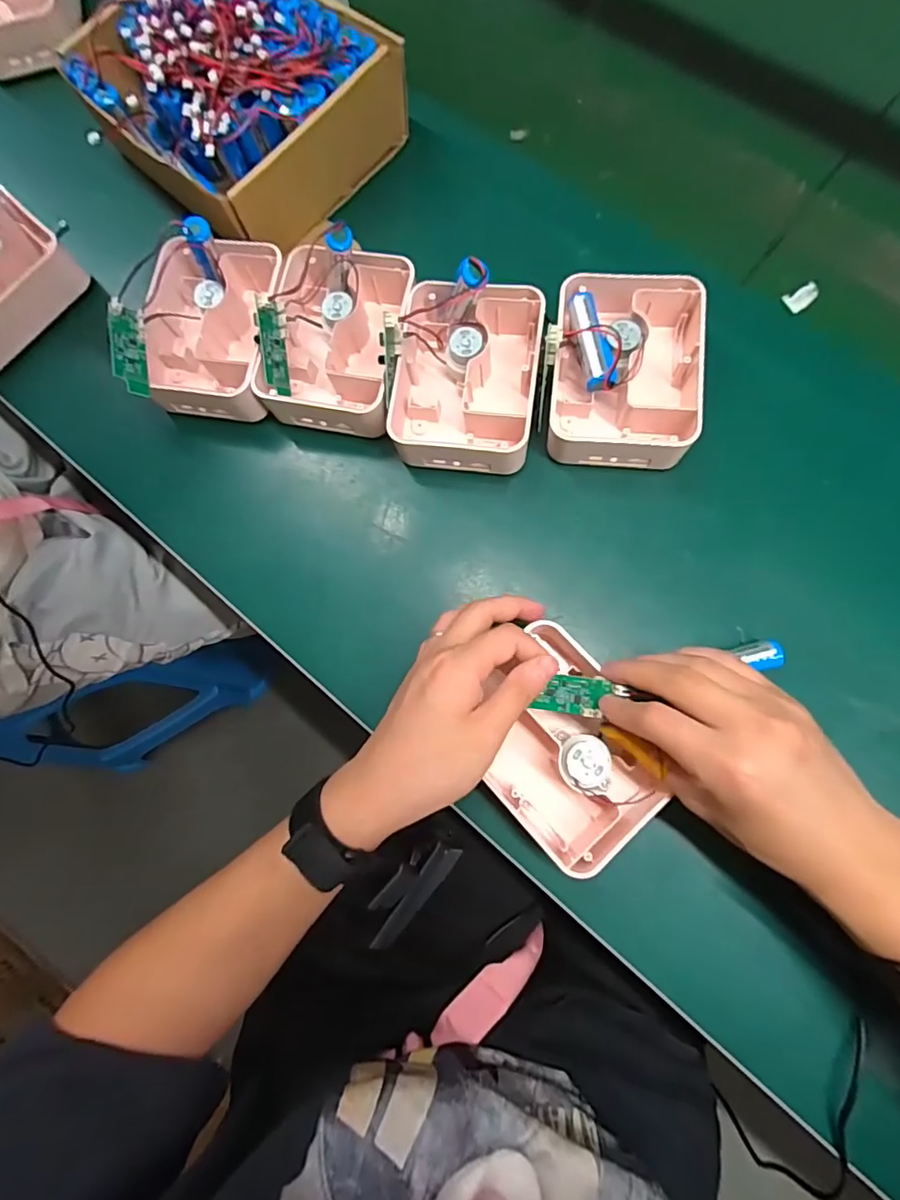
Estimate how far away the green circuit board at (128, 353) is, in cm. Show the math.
Edge pixels: (123, 304), (132, 394)
True size ≈ 6.5 cm
Size in the image = √((132 - 123)² + (394 - 304)²) = 90 px
Focal length ≈ 530 px
Distance = focal length × true size / size in the image = 530 × 6.5 / 90 = 38.3 cm
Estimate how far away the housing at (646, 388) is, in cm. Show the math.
Edge pixels: (626, 274), (626, 469)
True size ≈ 13.9 cm
Size in the image = 469 - 274 = 195 px
Distance = focal length × true size / size in the image = 530 × 13.9 / 195 = 37.8 cm
